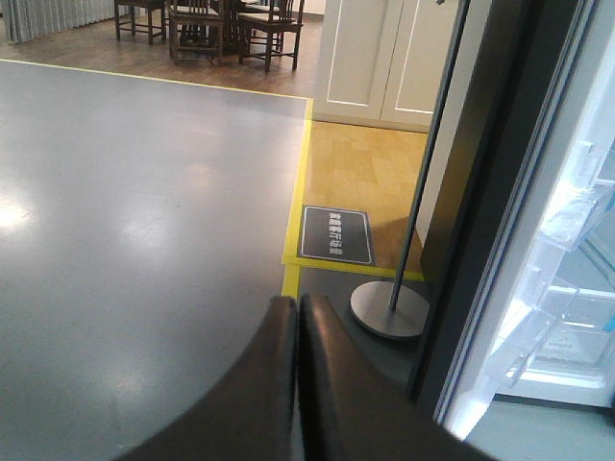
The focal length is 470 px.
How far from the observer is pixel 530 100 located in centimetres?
60.2

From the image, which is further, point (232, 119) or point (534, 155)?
point (232, 119)

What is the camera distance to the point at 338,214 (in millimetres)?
2154

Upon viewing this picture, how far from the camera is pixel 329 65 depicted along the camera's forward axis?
3.289 metres

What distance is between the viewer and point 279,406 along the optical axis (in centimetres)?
7.1

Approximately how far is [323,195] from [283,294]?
2.698 ft

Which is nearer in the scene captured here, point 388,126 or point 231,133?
point 231,133

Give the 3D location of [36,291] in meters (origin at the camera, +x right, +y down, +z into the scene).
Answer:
(-0.821, 0.258, 1.510)

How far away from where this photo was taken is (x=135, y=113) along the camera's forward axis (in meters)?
3.169

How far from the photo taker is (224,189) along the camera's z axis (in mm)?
2274

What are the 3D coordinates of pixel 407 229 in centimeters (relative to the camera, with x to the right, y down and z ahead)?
(32.0, 5.6, 136.9)

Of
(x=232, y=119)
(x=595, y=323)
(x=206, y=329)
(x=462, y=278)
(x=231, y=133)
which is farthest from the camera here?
(x=232, y=119)

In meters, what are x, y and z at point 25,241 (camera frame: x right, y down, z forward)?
(-0.985, 0.116, 1.741)

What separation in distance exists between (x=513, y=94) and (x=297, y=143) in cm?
236.2

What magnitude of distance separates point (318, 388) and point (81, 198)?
7.207 feet

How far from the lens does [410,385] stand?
2.903 ft

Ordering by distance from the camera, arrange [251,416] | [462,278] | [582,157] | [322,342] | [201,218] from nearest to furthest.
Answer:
[251,416], [322,342], [462,278], [582,157], [201,218]

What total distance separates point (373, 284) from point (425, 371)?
0.802 metres

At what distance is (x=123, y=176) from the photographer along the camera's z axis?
230.6 cm

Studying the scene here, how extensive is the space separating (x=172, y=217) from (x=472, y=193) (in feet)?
4.937

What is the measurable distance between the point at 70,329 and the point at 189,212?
2.534 feet

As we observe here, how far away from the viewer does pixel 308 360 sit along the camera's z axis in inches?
3.79

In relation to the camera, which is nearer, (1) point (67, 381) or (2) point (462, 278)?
(2) point (462, 278)
